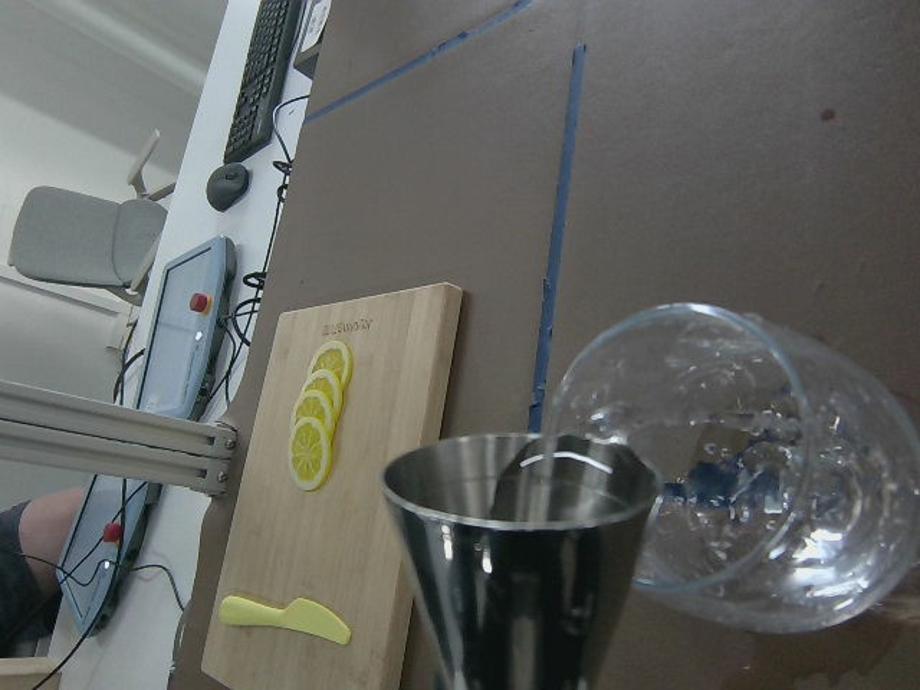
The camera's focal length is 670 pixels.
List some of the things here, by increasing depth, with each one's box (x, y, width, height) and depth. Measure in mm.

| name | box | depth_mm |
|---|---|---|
| yellow knife | [218, 595, 133, 50] | 496 |
| wooden cutting board | [203, 283, 258, 407] | 499 |
| lemon slice | [289, 417, 43, 73] | 547 |
| lemon slice | [300, 369, 42, 51] | 555 |
| lemon slice | [292, 388, 44, 46] | 556 |
| lemon slice | [309, 339, 43, 51] | 567 |
| black computer mouse | [206, 162, 44, 49] | 1135 |
| black keyboard | [224, 0, 78, 162] | 1180 |
| gray office chair | [9, 131, 165, 174] | 1895 |

